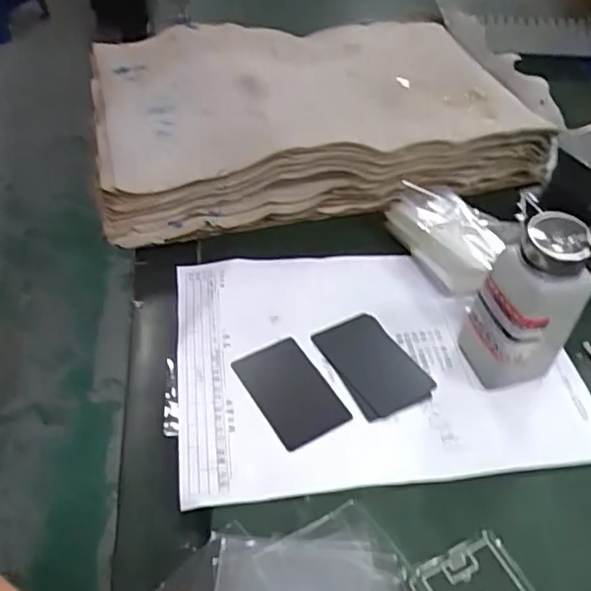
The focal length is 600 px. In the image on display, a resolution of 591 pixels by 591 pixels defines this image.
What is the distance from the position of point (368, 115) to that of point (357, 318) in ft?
1.149

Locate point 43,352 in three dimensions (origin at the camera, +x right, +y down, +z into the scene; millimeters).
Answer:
(-566, 129, 1356)

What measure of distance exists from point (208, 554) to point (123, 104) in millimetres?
431

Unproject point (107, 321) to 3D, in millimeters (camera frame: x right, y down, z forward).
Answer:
(-523, 72, 1681)

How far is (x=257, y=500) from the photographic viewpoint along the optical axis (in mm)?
376

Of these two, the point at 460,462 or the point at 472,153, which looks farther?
the point at 472,153

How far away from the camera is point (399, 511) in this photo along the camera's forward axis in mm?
374

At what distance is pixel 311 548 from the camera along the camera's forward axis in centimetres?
35.7

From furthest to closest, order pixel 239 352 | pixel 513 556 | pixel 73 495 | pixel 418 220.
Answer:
pixel 73 495, pixel 418 220, pixel 239 352, pixel 513 556

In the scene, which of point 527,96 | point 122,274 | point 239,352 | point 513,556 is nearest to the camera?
point 513,556

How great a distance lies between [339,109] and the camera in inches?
28.85

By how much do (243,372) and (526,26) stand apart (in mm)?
718

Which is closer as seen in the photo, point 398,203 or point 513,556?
point 513,556

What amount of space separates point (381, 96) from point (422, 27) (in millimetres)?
92

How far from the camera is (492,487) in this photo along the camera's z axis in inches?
15.33

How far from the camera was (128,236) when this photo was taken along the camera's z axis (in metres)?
0.513

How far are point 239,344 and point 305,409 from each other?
7.6 centimetres

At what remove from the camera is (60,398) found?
132.6cm

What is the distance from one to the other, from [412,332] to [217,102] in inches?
12.21

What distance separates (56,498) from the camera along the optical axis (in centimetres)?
121.1

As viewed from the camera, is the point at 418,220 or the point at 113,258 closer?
the point at 418,220

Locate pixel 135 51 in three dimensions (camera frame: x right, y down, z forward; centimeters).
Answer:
(-16.8, -25.6, 63.2)

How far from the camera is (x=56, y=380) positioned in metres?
1.328
